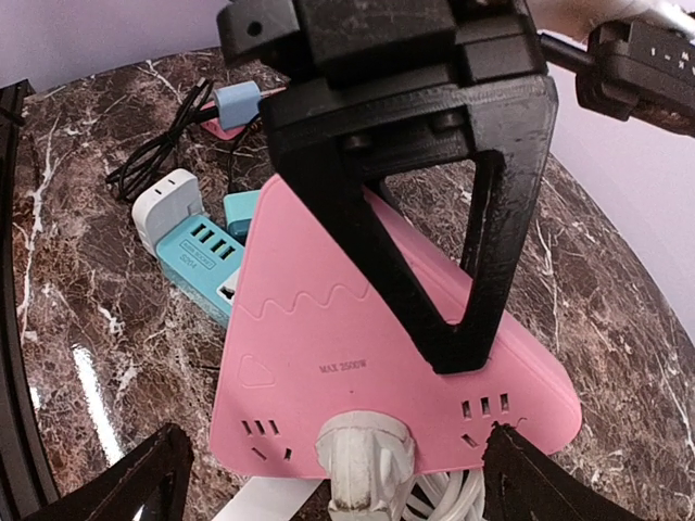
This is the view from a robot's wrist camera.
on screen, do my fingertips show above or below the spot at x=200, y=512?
Above

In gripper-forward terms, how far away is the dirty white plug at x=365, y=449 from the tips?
Roughly 0.6 centimeters

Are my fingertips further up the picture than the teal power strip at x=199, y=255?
No

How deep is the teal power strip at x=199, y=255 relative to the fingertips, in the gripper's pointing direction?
Roughly 16.9 centimeters

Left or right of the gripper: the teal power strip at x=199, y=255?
Left

